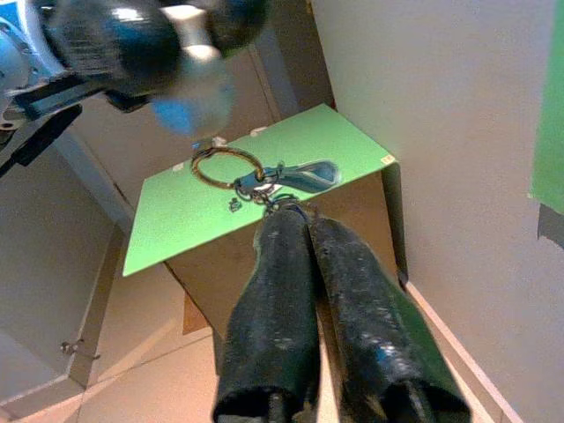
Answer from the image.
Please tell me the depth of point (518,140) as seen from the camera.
~14.7 inches.

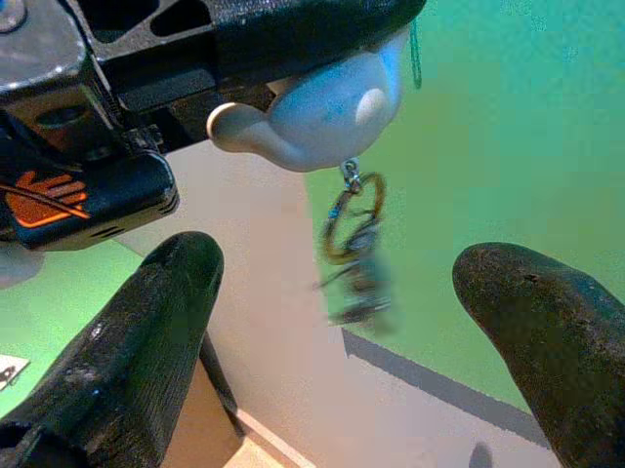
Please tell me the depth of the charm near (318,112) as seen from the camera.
~3.4 inches.

